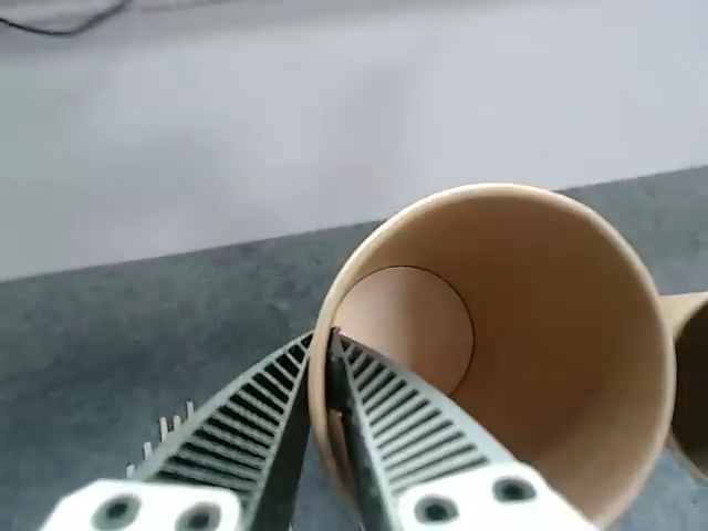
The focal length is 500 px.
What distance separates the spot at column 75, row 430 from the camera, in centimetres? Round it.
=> About 38 cm.
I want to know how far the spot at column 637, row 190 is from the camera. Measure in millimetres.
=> About 555 mm.
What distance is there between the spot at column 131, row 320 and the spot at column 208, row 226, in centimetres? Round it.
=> About 12 cm.
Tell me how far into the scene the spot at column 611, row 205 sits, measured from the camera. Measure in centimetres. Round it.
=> About 54 cm.
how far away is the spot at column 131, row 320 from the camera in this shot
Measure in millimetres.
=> About 442 mm.
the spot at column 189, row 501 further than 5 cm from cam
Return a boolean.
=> True
